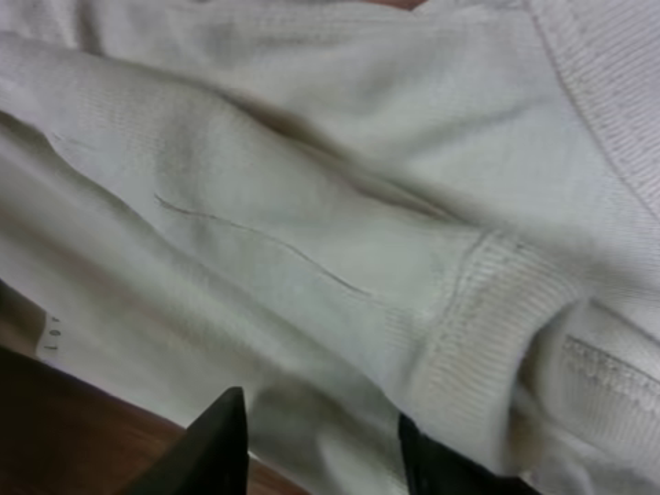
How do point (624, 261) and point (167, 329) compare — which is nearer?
point (624, 261)

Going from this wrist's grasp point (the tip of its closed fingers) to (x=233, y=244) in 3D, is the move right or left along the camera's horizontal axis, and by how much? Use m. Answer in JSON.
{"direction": "left", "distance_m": 0.022}

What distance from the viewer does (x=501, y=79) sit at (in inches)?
2.84

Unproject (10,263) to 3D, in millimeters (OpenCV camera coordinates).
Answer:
(-94, 5, 131)

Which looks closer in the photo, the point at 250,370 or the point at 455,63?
the point at 455,63

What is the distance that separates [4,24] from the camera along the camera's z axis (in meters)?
0.112

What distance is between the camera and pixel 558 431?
78mm

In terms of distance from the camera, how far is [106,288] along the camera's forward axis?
0.123 m

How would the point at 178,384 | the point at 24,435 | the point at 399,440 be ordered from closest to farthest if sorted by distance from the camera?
the point at 399,440 → the point at 178,384 → the point at 24,435

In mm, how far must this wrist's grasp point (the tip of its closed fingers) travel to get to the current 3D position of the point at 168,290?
51

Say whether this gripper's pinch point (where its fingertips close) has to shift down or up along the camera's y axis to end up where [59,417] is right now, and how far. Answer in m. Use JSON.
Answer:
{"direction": "down", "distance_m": 0.022}

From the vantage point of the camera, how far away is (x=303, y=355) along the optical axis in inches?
3.98

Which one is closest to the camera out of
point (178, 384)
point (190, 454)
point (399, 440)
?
point (190, 454)

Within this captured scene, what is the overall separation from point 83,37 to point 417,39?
80mm

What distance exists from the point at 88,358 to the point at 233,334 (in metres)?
0.054

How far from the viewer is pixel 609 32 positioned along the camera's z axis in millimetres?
64

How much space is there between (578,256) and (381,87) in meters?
0.045

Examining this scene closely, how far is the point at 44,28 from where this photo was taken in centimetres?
10.7

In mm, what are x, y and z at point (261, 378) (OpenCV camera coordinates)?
(-16, 31, 107)

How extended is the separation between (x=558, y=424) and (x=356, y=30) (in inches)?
3.09

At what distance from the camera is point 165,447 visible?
0.132 m

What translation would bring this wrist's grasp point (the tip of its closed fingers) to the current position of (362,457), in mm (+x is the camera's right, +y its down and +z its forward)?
(6, 13, 6)

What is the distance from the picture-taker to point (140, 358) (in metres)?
0.121

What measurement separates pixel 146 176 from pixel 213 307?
0.111 feet

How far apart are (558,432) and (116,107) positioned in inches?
4.27

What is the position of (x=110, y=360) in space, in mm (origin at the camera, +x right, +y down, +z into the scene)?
(-62, 32, 126)
